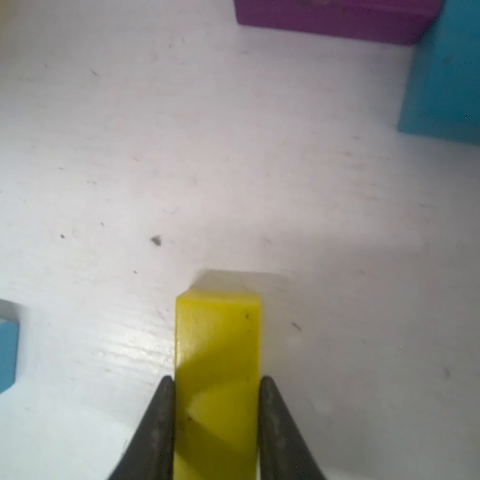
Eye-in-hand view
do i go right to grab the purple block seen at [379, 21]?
yes
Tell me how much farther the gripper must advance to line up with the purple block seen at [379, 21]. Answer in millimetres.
about 36 millimetres
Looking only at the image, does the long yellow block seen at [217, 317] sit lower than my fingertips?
no
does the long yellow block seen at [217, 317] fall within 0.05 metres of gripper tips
yes
